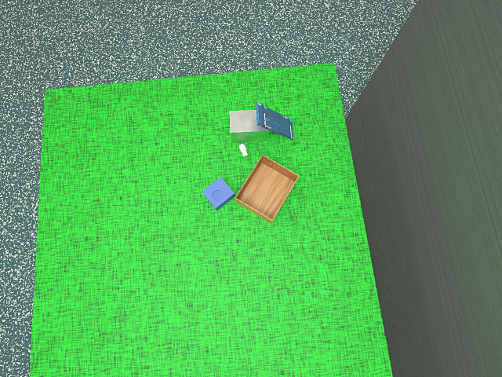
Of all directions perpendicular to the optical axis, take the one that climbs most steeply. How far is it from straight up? approx. 76 degrees
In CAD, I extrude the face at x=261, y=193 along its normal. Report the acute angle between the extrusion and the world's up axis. approx. 0 degrees
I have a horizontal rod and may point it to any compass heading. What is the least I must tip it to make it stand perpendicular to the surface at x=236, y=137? approx. 0 degrees
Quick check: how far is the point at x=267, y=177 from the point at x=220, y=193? approx. 14cm
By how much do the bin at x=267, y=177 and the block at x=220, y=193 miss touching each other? approx. 1cm
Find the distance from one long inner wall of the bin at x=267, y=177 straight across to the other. approx. 10cm
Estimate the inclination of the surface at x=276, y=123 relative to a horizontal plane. approx. 48 degrees
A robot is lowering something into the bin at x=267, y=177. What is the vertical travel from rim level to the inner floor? approx. 6cm
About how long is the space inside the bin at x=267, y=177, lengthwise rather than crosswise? approx. 13cm
